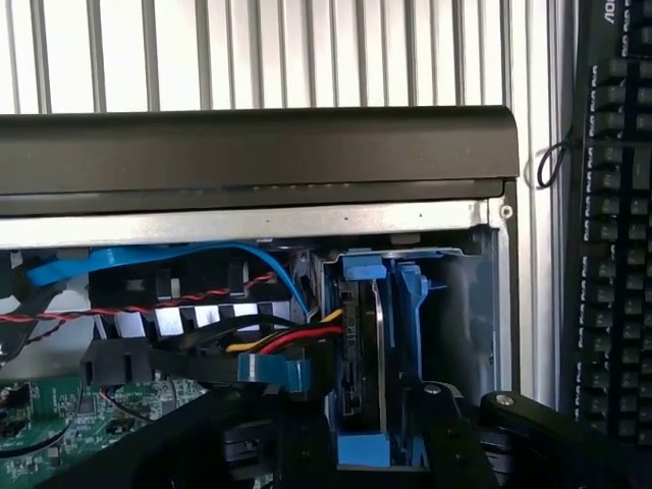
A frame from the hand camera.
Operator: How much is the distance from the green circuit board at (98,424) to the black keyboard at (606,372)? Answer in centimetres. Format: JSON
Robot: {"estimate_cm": 38.9}
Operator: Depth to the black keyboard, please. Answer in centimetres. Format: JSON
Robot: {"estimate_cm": 30.9}
